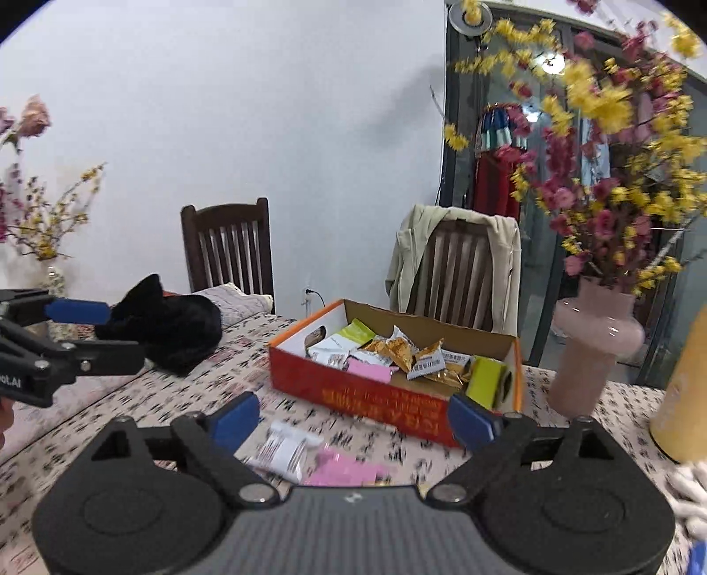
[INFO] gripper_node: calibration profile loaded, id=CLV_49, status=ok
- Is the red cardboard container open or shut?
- Open
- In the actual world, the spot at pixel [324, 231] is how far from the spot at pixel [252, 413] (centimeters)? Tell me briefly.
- 166.3 centimetres or so.
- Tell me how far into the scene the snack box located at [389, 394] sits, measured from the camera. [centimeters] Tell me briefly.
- 36.0 centimetres.
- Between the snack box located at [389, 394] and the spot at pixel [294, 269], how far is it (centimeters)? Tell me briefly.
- Roughly 124.4 centimetres.
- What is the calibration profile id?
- The calibration profile id is CLV_49.
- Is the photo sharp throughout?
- No, it looks somewhat soft and grainy, with blurry areas.
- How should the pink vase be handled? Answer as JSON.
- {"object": "pink vase", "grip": "gentle but firm, around the body", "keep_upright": true, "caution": "may be fragile and top-heavy because of the tall flowers"}
